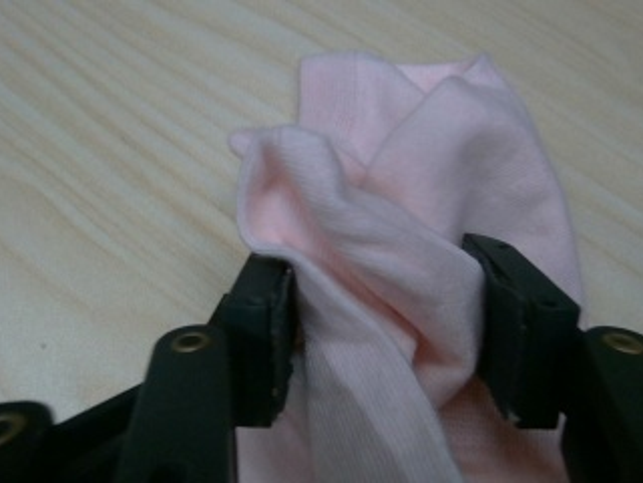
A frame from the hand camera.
Relative to the camera, pixel 529,290 sits at a depth of 7.2 centimeters.
The camera is separated from pixel 312,298 by 8.6 centimeters.
The real-world distance between the crumpled soft pink cloth at 418,202 and pixel 529,290 is approximately 3.4 centimeters.
Pixel 491,23 is at a depth of 15.1 centimeters.
The picture puts the crumpled soft pink cloth at 418,202 at a depth of 9.8 centimeters.
The picture puts pixel 264,445 at a depth of 9.2 centimeters.
The picture puts pixel 326,355 at a depth of 8.3 centimeters.
The scene depth at pixel 523,155 is 10.1 centimeters.
